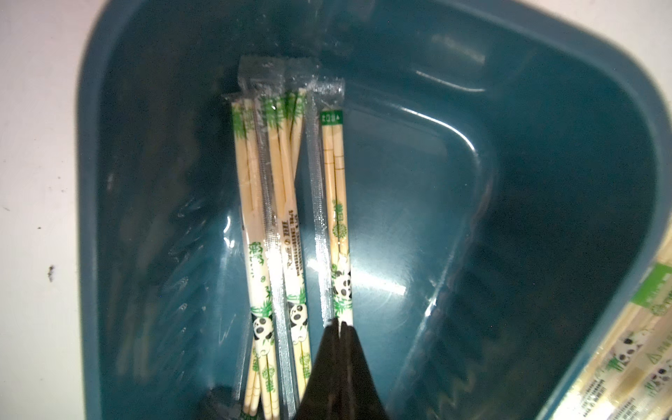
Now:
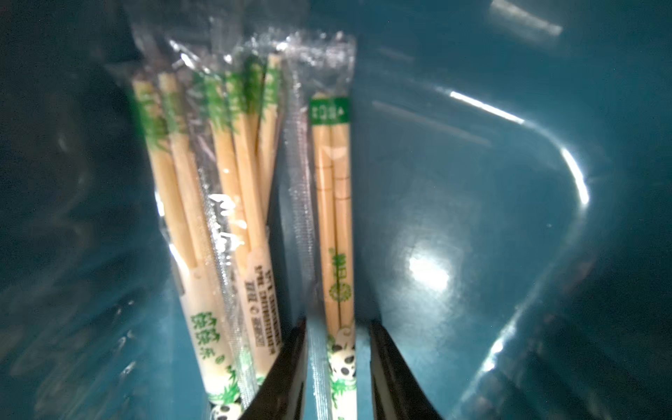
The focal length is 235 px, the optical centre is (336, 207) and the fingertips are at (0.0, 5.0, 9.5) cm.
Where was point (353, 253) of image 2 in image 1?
[347, 204]
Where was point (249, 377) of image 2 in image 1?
[281, 294]
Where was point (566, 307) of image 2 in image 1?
[478, 234]
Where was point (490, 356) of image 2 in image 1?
[439, 278]
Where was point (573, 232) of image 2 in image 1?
[478, 187]
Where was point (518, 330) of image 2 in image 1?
[455, 257]
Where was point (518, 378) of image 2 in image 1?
[456, 287]
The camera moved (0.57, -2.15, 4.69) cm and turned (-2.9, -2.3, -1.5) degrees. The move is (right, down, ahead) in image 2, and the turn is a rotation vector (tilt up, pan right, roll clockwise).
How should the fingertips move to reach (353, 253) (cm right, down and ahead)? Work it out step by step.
Same point in image 1: (347, 204)
Lens distortion: small
Corrected for the turn = (347, 204) rotated by (2.9, 2.3, 1.5) degrees = (357, 192)
Disparity in y = 192 - 253 = -61 px
Pixels from centre = 192 - 207 = -15 px
Depth = (focal length * move down - pixels from centre * move ahead) / disparity = (235 * (-2.15) - (-15) * 4.69) / (-61) = (-505.25 - (-70.35)) / (-61) = -434.9 / (-61) = 7.1 cm
Right of the camera = (x - centre x) * depth / focal length = (353 - 336) * 7.1 / 235 = 0.5 cm
Down from the camera = (y - centre y) * depth / focal length = (253 - 207) * 7.1 / 235 = 1.4 cm
Offset = (right, down, depth) - fingertips = (0.5, 1.4, 7.1) - (0.0, 5.0, 9.5) = (0.5, -3.6, -2.4) cm
If I closed now, would that point be between the fingertips? no
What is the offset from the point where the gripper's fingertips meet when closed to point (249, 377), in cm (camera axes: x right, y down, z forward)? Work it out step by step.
Same point in image 1: (281, 294)
Lens distortion: small
Corrected for the turn = (281, 294) rotated by (2.9, 2.3, 1.5) degrees = (290, 279)
Disparity in y = 279 - 377 = -98 px
Pixels from centre = 279 - 207 = 72 px
Depth = (focal length * move down - pixels from centre * move ahead) / disparity = (235 * (-2.15) - 72 * 4.69) / (-98) = (-505.25 - 337.68) / (-98) = -842.93 / (-98) = 8.6 cm
Right of the camera ~ -3.2 cm
Down from the camera ~ 5.9 cm
Offset = (right, down, depth) - fingertips = (-3.2, 5.9, 8.6) - (0.0, 5.0, 9.5) = (-3.2, 0.9, -0.9) cm
If I closed now, would that point be between the fingertips? maybe
